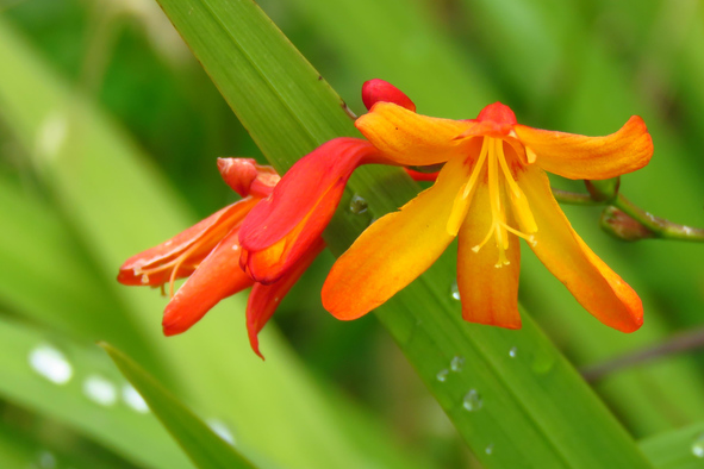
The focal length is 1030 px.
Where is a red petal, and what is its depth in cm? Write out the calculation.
Position in the image: (300, 207)
Edge pixels: (247, 270), (356, 139)
Size in the image = sqrt((356 - 247)**2 + (270 - 139)**2) = 170 px
True size ~ 2.1 cm
Depth = focal length * true size / size in the image = 1030 * 2.1 / 170 = 12.7 cm
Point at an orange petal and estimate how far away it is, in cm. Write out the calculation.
Position in the image: (577, 260)
Edge pixels: (518, 173), (630, 331)
Size in the image = sqrt((630 - 518)**2 + (331 - 173)**2) = 194 px
True size ~ 2.4 cm
Depth = focal length * true size / size in the image = 1030 * 2.4 / 194 = 12.7 cm
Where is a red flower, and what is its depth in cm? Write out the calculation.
Position in the image: (216, 258)
Edge pixels: (163, 330), (278, 175)
Size in the image = sqrt((278 - 163)**2 + (330 - 175)**2) = 193 px
True size ~ 2.6 cm
Depth = focal length * true size / size in the image = 1030 * 2.6 / 193 = 13.9 cm
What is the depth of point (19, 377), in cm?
19.1
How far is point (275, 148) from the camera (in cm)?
14.0
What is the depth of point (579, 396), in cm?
14.5
